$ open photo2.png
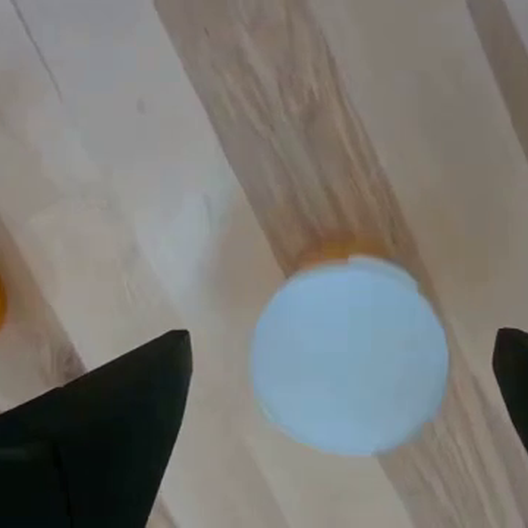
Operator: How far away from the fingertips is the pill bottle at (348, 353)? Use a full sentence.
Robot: Measured at the fingertips, my distance to the pill bottle at (348, 353) is 0.5 centimetres.
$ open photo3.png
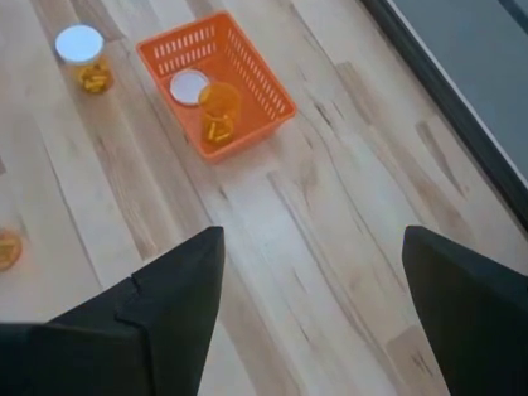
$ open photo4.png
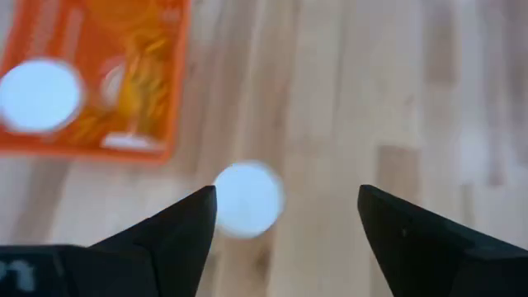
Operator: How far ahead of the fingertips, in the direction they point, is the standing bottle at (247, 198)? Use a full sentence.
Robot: In the pointing direction, the distance still to close between the jaws and the standing bottle at (247, 198) is 4.7 centimetres.
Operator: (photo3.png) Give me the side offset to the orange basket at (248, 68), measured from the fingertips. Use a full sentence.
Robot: Laterally, the orange basket at (248, 68) lies away from the gripper tips by 4.3 centimetres to the left.
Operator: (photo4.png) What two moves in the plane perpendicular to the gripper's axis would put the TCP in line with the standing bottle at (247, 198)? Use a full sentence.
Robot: In the wrist camera view, aligning the jaws with the standing bottle at (247, 198) takes a move of 2.2 centimetres to the left and 2.8 centimetres down.
